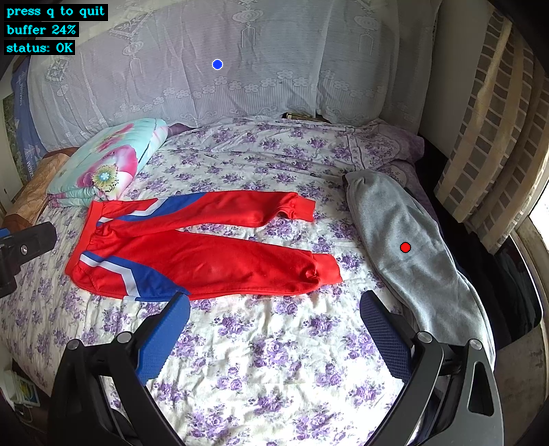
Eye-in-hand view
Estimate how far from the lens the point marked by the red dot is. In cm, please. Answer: 40.9
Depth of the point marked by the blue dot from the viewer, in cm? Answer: 51.9
